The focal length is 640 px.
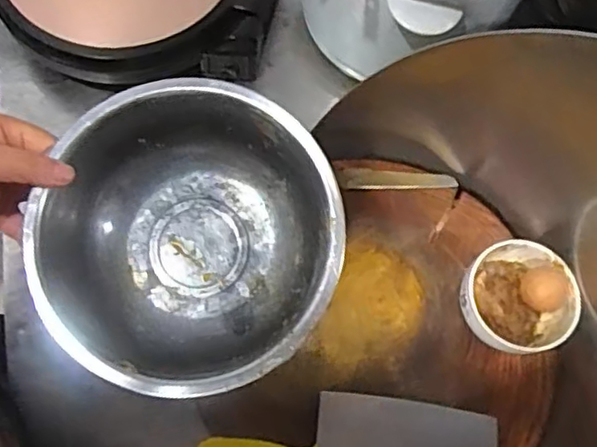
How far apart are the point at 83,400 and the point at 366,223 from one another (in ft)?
1.154

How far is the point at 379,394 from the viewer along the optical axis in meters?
0.612

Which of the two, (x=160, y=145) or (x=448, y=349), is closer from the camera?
(x=160, y=145)

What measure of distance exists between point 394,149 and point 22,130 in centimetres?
39.0

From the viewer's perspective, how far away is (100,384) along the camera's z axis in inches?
26.33

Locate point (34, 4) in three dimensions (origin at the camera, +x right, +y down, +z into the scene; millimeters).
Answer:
(-295, -245, 699)

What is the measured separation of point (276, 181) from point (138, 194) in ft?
0.364

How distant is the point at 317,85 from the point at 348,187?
0.696 feet

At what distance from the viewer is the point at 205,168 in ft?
1.652

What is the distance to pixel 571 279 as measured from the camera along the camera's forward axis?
24.53 inches

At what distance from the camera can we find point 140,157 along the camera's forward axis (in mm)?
494

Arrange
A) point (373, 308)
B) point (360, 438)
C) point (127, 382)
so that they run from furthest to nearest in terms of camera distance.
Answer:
1. point (373, 308)
2. point (360, 438)
3. point (127, 382)

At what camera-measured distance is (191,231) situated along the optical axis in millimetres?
514

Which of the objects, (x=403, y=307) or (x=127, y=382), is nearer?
(x=127, y=382)

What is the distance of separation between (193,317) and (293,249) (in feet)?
0.310

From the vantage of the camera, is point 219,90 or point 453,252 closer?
point 219,90

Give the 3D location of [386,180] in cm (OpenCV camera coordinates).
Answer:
(9.4, -4.6, 68.7)

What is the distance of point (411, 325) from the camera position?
644 mm

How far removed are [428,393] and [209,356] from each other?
262 mm

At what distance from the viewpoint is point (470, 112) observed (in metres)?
0.593

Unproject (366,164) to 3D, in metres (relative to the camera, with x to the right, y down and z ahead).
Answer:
(0.074, -0.064, 0.696)

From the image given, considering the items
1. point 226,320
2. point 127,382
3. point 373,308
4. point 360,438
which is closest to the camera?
point 127,382

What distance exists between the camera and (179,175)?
50.3cm
